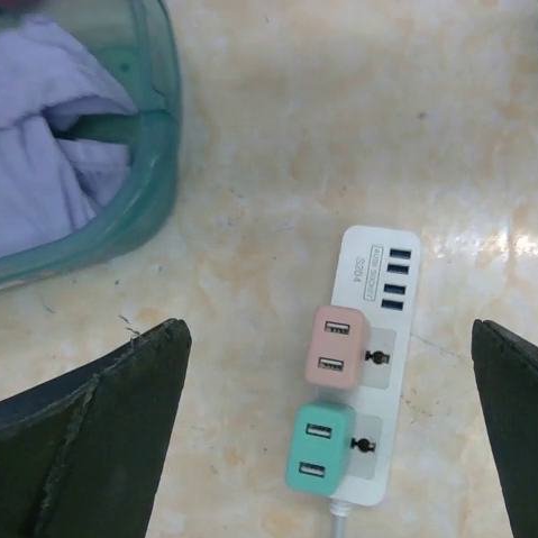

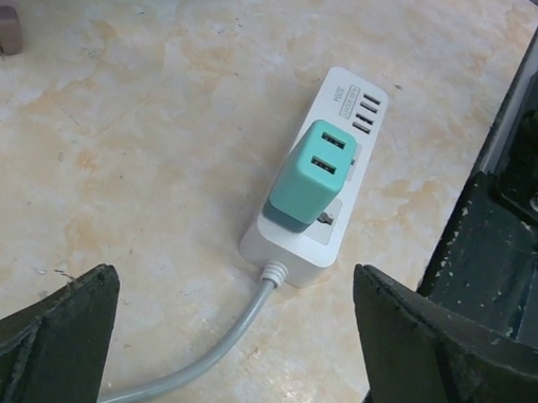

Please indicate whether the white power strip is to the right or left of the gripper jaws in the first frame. right
